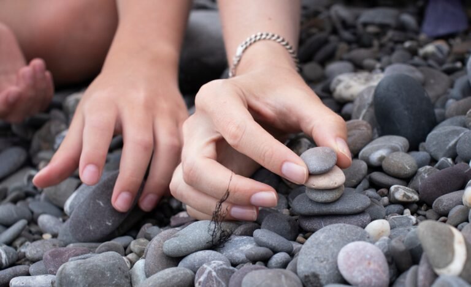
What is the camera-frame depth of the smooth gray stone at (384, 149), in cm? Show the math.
Opposite edges: (362, 160), (404, 137)
Physical size across the view: about 2.8 cm
Apparent size = sqrt((404 - 362)^2 + (160 - 137)^2) = 48 px
Focal length: about 950 px
Depth = focal length * physical size / apparent size = 950 * 2.8 / 48 = 55.4 cm
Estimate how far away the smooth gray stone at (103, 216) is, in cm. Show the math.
Opposite edges: (142, 184), (90, 242)
Physical size across the view: about 4.6 cm
Apparent size = sqrt((142 - 90)^2 + (242 - 184)^2) = 78 px
Depth = focal length * physical size / apparent size = 950 * 4.6 / 78 = 56.0 cm
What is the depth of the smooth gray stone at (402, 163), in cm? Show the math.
Opposite edges: (381, 165), (417, 165)
Physical size across the view: about 2.0 cm
Apparent size = 417 - 381 = 36 px
Depth = focal length * physical size / apparent size = 950 * 2.0 / 36 = 52.8 cm
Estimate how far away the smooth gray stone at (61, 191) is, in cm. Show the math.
Opposite edges: (73, 177), (53, 204)
Physical size across the view: about 2.2 cm
Apparent size = sqrt((73 - 53)^2 + (204 - 177)^2) = 34 px
Depth = focal length * physical size / apparent size = 950 * 2.2 / 34 = 61.5 cm
